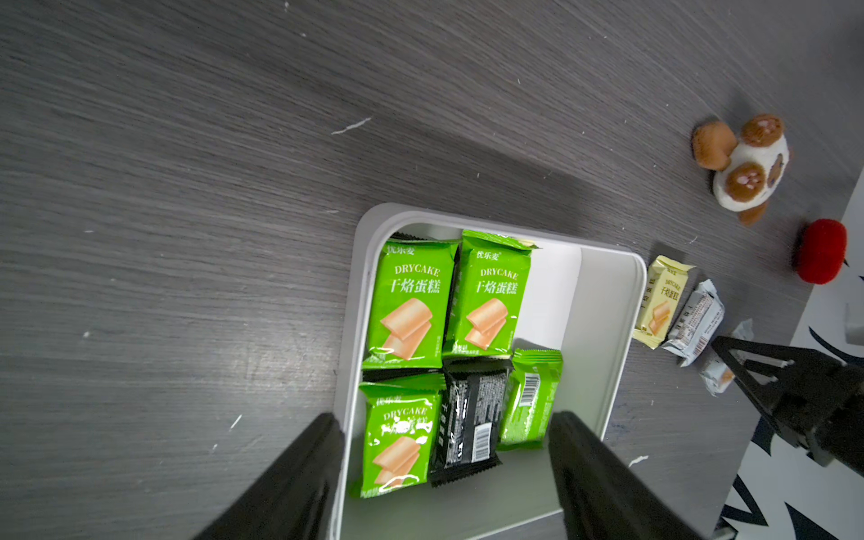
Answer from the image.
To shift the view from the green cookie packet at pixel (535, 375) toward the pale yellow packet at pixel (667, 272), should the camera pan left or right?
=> right
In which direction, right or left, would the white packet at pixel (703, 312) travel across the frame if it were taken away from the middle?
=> right
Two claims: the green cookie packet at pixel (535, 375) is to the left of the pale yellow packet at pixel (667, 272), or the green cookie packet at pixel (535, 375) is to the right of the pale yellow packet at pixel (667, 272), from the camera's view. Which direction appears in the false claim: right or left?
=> right
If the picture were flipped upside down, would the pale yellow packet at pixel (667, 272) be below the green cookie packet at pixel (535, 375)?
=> yes
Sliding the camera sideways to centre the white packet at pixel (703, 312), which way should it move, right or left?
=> right
